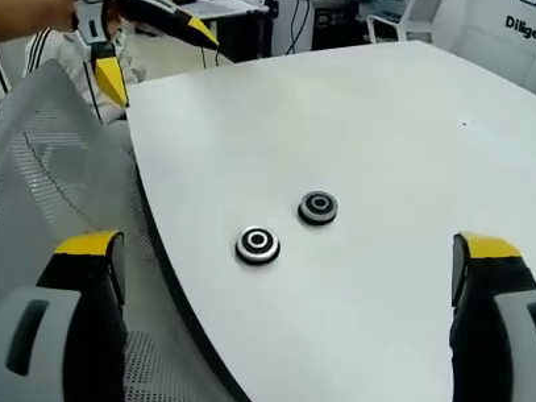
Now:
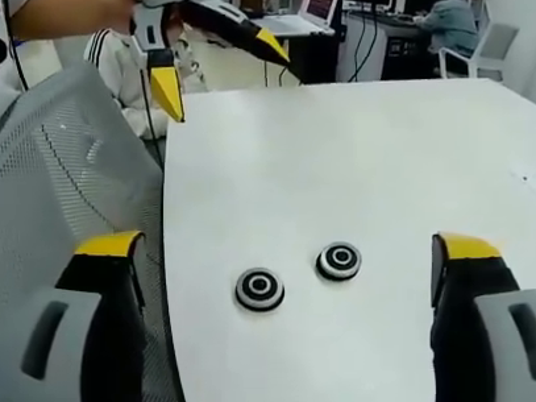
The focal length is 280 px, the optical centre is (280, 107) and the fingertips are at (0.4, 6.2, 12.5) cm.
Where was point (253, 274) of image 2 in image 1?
[250, 231]
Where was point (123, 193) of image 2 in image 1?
[97, 185]
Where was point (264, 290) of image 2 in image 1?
[261, 244]
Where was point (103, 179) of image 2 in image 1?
[79, 175]
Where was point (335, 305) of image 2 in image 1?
[323, 249]
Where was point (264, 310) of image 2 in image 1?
[264, 263]
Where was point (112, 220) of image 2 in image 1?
[90, 215]
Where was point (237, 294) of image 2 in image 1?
[238, 251]
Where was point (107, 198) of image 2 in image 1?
[84, 193]
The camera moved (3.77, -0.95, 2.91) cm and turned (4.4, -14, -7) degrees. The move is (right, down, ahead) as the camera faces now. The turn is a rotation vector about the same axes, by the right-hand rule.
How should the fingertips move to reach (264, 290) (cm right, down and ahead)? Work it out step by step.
In image 1: (261, 244)
Lens distortion: noticeable, but triangulation still works here
Corrected for the turn = (261, 244) rotated by (-4.4, 14, 7) degrees = (312, 273)
Parallax in x = 312 − 264 = 48 px
Pixels from centre = 312 − 280 = 32 px
Depth = (focal length × move right − pixels from centre × move ahead) ÷ parallax = (280 × 3.77 − 32 × 2.91) ÷ 48 = (1055.6 − 93.12) ÷ 48 = 962.48 ÷ 48 = 20.1 cm
Right of the camera ≈ -1.4 cm
Down from the camera ≈ 15.6 cm
Offset = (right, down, depth) − fingertips = (-1.4, 15.6, 20.1) − (0.4, 6.2, 12.5) = (-1.8, 9.4, 7.6) cm
Between the fingers? no
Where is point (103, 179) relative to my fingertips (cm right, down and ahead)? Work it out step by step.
In image 1: (79, 175)
Lens distortion: noticeable, but triangulation still works here
Corrected for the turn = (79, 175) rotated by (-4.4, 14, 7) degrees = (159, 169)
Parallax in x = 159 − 103 = 56 px
Pixels from centre = 159 − 280 = -121 px
Depth = (focal length × move right − pixels from centre × move ahead) ÷ parallax = (280 × 3.77 − (-121) × 2.91) ÷ 56 = (1055.6 − (-352.11)) ÷ 56 = 1407.71 ÷ 56 = 25.1 cm
Right of the camera ≈ -19.1 cm
Down from the camera ≈ 7.9 cm
Offset = (right, down, depth) − fingertips = (-19.1, 7.9, 25.1) − (0.4, 6.2, 12.5) = (-19.5, 1.7, 12.6) cm
Between the fingers? no
